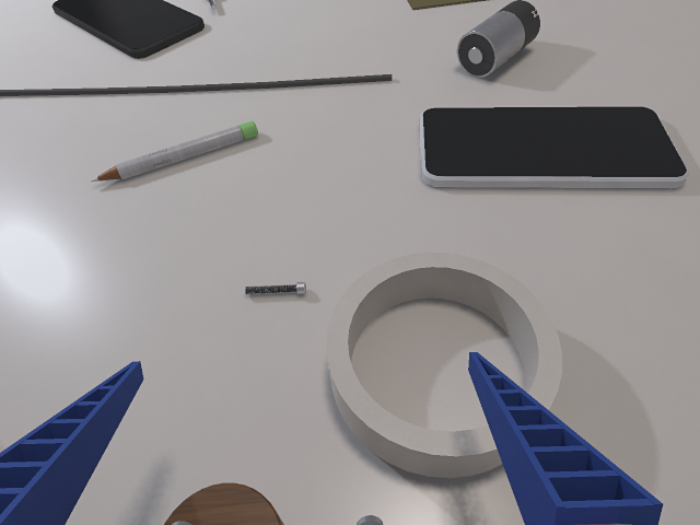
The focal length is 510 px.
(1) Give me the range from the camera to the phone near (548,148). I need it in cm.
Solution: 30.5
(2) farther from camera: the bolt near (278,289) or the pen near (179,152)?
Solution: pen
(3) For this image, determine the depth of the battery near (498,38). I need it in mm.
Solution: 351
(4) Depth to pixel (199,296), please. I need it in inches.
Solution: 10.1
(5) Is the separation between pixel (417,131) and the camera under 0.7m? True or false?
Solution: true
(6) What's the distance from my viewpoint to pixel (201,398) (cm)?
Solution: 22.1
